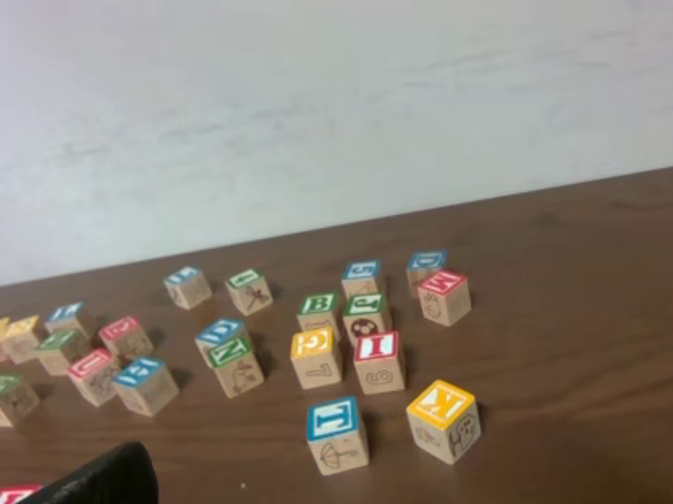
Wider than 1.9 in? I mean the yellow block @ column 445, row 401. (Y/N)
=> N
